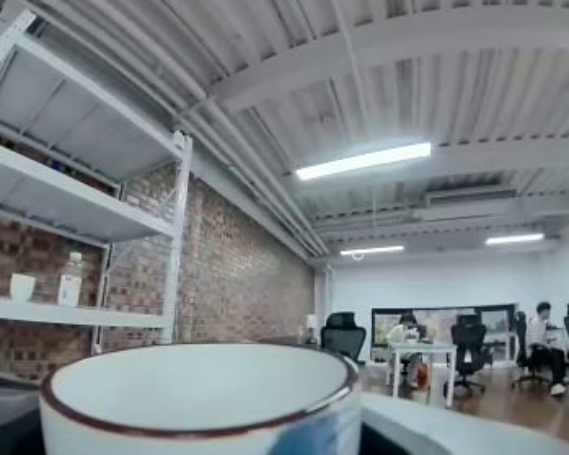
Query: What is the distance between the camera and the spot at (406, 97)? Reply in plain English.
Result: The spot at (406, 97) appears at a camera distance of 205 centimeters.
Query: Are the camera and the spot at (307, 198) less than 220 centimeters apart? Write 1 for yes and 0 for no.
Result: 0
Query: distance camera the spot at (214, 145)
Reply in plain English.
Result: The z-distance from the camera to the spot at (214, 145) is 201 centimeters.
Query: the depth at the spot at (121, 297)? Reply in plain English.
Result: The estimated depth of the spot at (121, 297) from the camera is 122 centimeters.
